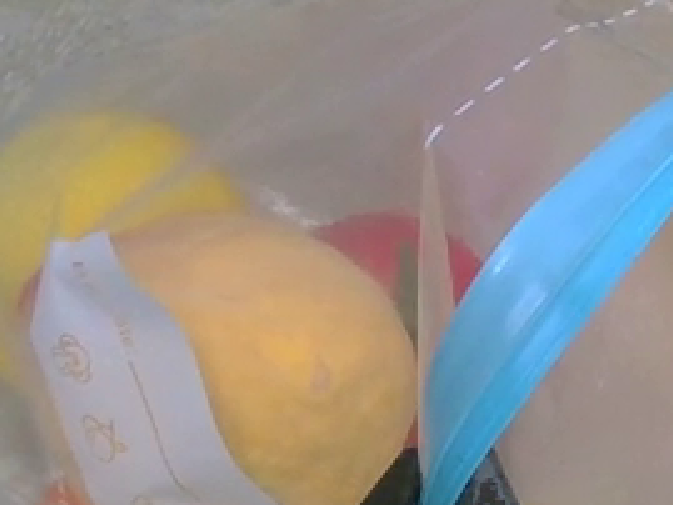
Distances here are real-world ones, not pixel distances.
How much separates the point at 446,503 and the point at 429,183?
9.54 inches

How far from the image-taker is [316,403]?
20.4cm

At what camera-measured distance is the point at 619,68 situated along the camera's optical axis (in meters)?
0.38

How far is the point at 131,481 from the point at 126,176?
8.9cm

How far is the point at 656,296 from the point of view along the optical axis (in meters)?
0.36

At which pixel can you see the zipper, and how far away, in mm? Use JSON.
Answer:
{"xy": [606, 211], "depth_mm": 118}

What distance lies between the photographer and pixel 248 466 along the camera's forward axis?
0.670 feet

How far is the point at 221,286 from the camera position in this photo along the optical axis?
8.44 inches

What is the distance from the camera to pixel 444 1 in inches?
14.89

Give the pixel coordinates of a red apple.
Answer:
(394, 246)

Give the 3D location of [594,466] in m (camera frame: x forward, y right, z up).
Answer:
(0.345, 0.085, -0.071)

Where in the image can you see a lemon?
(41, 186)

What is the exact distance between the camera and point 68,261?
223 mm

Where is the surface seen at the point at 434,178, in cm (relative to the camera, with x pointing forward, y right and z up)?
(35.2, 3.3, 2.4)

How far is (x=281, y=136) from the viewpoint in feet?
1.17
